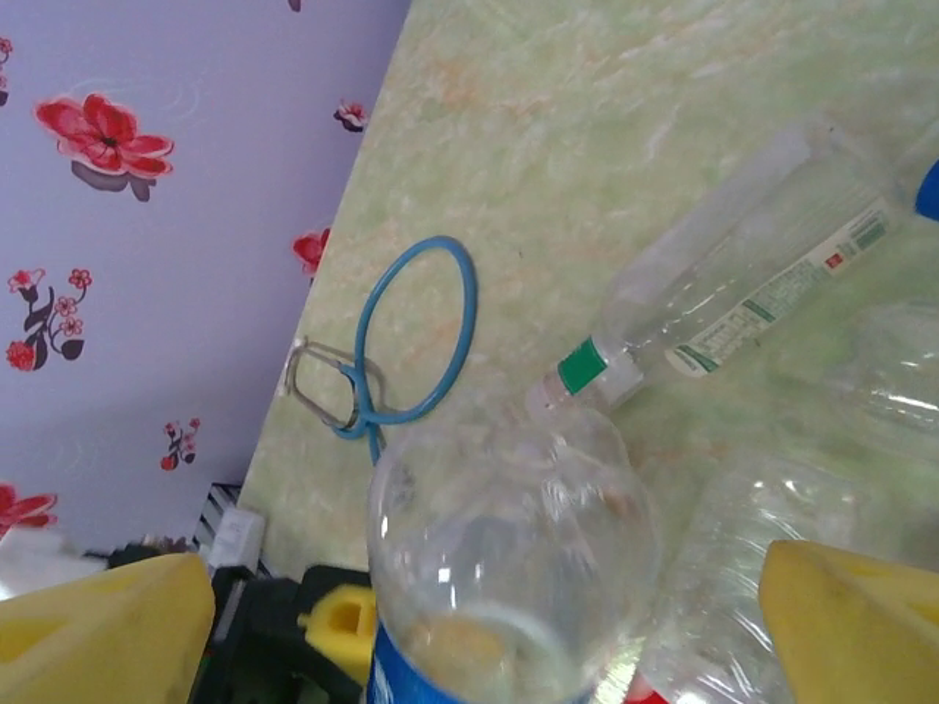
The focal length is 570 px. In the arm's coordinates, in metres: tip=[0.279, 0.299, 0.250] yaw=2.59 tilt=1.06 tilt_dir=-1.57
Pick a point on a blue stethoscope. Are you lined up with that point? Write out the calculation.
Blue stethoscope: pixel (367, 421)
Going straight down, the gripper lands at: (852, 578)
Error right in the image ≈ -0.337 m
Error up in the image ≈ 0.140 m
Image right, in the arm's axes = (cos(yaw), sin(yaw)) = (cos(2.59), sin(2.59)) = (-0.852, 0.524)
Image up, in the arm's axes = (-sin(yaw), cos(yaw)) = (-0.524, -0.852)
Move = error right × image right + error up × image up = -0.337 × (-0.852, 0.524) + 0.140 × (-0.524, -0.852) = (0.214, -0.296) m
Target = tip + move = (0.279, 0.299) + (0.214, -0.296) = (0.493, 0.003) m
Distance to move = √(0.214² + (-0.296)²) = 0.365 m
Lined up (within 0.02 m)? 0.365 ≥ 0.02, so no
